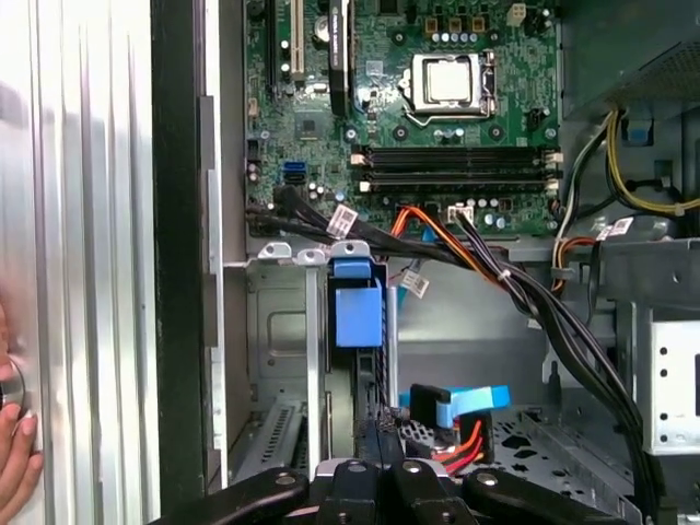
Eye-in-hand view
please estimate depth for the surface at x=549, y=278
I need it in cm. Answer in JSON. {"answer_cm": 35.1}
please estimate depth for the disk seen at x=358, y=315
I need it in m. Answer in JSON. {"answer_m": 0.198}
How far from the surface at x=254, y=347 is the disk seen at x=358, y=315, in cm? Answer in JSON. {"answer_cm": 17.7}
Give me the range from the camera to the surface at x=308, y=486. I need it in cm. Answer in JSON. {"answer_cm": 10.6}
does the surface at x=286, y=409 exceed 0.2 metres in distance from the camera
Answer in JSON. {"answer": true}
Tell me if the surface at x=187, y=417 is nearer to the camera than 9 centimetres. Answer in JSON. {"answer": false}
